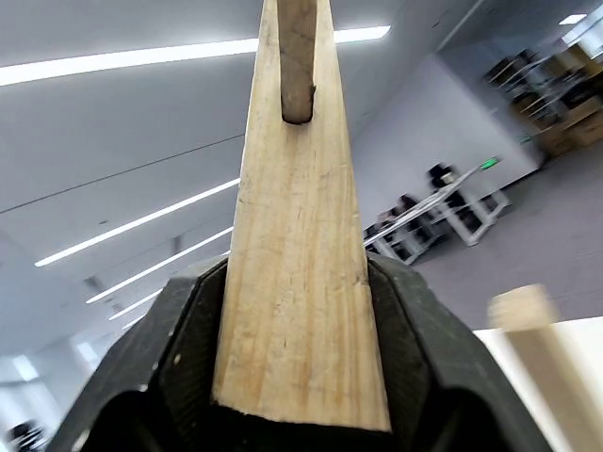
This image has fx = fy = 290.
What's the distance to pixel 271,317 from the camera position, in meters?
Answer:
I'd estimate 0.076 m.
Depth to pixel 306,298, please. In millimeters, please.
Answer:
78 mm from the camera.
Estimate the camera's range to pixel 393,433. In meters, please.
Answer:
Pixel 393,433 sits about 0.064 m away.
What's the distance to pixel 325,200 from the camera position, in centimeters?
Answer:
I'd say 9.3 cm.
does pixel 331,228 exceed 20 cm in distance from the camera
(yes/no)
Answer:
no
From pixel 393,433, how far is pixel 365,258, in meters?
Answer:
That's roughly 0.043 m.
